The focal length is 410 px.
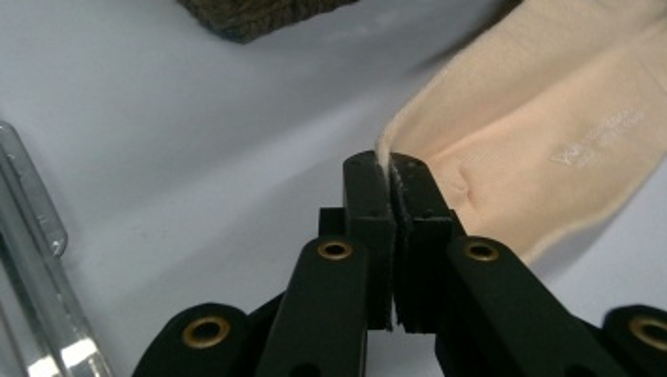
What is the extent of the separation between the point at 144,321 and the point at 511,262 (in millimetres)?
76

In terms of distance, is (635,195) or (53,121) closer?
(53,121)

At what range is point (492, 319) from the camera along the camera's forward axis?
0.058 meters

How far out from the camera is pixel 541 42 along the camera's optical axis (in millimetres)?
148

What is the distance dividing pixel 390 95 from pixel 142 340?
101 mm

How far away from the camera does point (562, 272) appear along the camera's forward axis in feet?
0.374

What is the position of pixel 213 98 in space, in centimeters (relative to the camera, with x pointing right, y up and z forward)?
(-3.6, 2.7, 12.4)

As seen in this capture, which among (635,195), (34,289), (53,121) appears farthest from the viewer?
(635,195)

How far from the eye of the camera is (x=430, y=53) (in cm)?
15.3

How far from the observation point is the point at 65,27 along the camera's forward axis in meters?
0.127

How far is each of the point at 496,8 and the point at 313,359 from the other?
0.582 feet

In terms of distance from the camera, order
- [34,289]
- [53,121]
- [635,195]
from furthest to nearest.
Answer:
[635,195] → [53,121] → [34,289]

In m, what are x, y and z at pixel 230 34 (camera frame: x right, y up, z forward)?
(-0.034, 0.051, 0.134)

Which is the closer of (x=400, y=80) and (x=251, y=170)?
(x=251, y=170)

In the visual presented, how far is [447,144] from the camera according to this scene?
0.123 metres

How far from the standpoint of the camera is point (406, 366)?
0.283 ft

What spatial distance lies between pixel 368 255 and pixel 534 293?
0.088ft

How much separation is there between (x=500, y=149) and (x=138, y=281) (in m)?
0.108

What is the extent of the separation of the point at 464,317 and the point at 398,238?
21 millimetres

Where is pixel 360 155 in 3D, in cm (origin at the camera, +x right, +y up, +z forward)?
(0.7, 0.8, 10.4)

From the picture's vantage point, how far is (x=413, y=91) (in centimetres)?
14.1

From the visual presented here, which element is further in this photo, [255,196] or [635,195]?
[635,195]

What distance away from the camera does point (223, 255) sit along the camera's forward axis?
10.0cm
